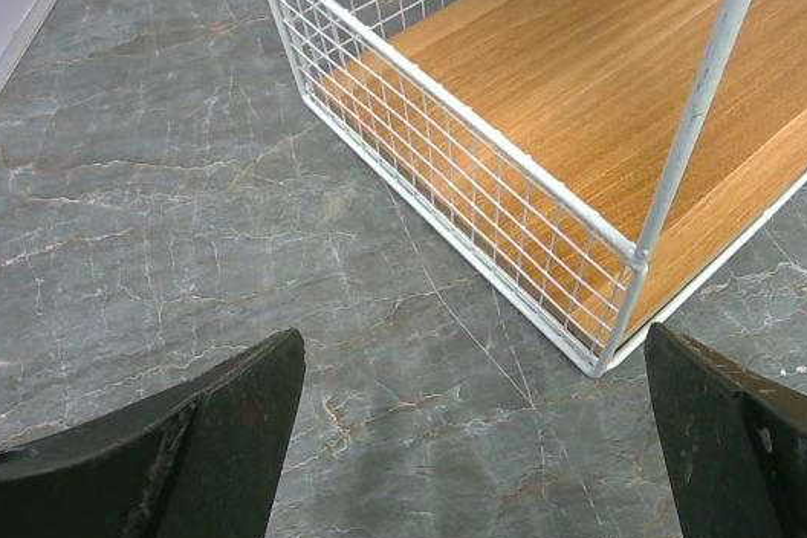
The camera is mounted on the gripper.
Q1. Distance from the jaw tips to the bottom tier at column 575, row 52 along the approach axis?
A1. 189 mm

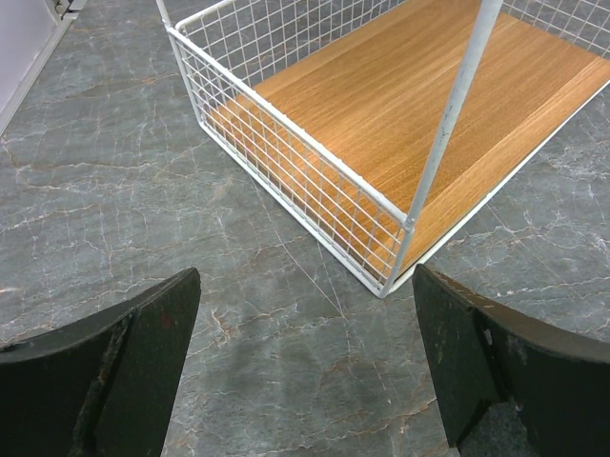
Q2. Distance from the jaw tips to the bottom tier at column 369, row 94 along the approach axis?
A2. 190 mm

